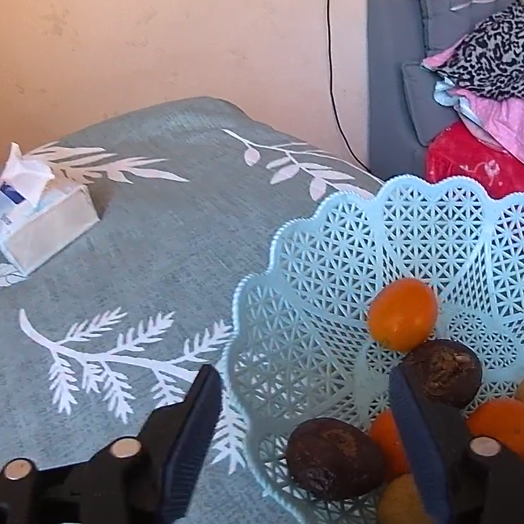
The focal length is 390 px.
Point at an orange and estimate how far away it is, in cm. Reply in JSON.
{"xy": [401, 312], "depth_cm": 18.0}
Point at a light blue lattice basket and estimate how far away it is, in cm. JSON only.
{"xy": [499, 248], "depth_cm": 22.1}
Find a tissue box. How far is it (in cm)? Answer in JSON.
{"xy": [36, 223], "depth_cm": 26.2}
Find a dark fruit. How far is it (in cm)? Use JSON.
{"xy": [445, 372], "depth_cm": 16.8}
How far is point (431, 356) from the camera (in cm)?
17.6
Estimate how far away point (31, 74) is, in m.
0.732
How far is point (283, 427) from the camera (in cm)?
15.2
